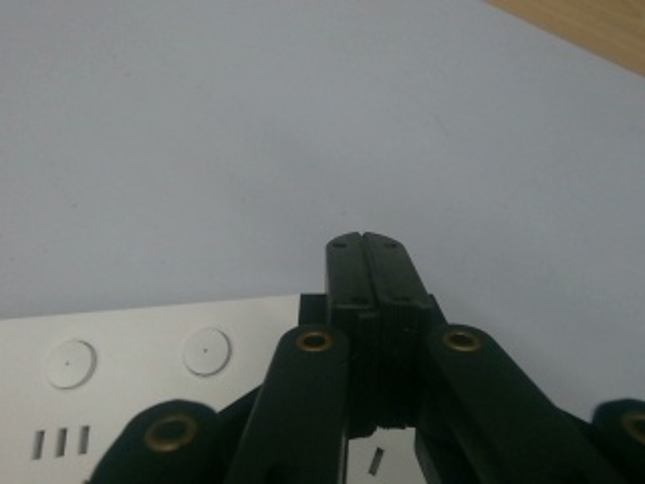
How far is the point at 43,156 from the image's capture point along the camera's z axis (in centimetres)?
19.8

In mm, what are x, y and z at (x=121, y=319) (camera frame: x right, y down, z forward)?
(-65, 25, 140)

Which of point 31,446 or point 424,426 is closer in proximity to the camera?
point 424,426

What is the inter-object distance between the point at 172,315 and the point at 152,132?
106mm

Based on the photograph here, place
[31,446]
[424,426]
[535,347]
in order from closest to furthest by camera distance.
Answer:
[424,426] < [31,446] < [535,347]

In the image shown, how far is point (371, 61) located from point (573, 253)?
13.6 centimetres

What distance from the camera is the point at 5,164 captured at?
0.641 ft

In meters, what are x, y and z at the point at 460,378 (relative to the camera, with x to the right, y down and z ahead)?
(0.020, 0.019, 0.062)

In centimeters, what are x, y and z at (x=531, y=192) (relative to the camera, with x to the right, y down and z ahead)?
(9.7, -2.3, 20.4)

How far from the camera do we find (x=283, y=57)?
0.230 metres

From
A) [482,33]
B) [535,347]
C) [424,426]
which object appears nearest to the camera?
[424,426]

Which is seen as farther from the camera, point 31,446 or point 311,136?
point 311,136

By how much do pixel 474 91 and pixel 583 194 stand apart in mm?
74

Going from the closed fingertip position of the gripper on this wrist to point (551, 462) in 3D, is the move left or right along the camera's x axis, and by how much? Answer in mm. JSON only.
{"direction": "right", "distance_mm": 18}

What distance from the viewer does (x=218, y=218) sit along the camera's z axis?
190 millimetres

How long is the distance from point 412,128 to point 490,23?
0.302 ft

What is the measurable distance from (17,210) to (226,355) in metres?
0.125

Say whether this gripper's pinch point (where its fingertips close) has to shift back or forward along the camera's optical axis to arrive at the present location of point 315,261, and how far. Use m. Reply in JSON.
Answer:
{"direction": "forward", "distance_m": 0.072}

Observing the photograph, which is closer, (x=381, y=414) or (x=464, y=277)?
(x=381, y=414)

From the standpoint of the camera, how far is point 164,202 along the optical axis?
0.192 m

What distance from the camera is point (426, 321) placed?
78 mm

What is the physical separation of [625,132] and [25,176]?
0.948ft

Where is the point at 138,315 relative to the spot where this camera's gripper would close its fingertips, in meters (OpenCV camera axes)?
(-0.066, 0.017, 0.028)

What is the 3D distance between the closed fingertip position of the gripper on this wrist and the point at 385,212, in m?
0.088

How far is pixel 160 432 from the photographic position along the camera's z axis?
0.056 meters

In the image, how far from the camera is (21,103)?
0.209m

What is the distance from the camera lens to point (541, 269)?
0.189 metres
